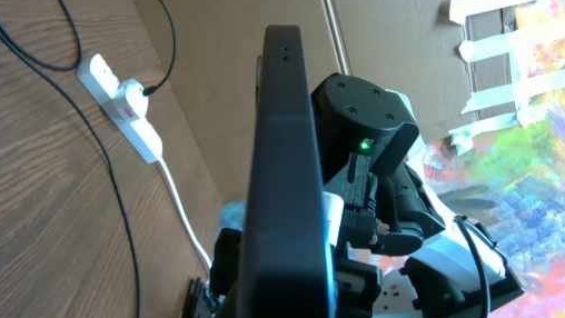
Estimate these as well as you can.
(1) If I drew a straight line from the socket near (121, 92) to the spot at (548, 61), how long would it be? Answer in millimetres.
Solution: approximately 1046 mm
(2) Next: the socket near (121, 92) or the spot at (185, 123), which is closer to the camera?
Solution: the socket near (121, 92)
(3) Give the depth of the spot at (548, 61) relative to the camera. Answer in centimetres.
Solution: approximately 98.1 cm
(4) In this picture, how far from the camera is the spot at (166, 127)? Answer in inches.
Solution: approximately 31.9 in
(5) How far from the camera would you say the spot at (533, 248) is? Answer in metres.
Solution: approximately 1.217 m
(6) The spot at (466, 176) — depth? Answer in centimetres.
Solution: approximately 110.3 cm
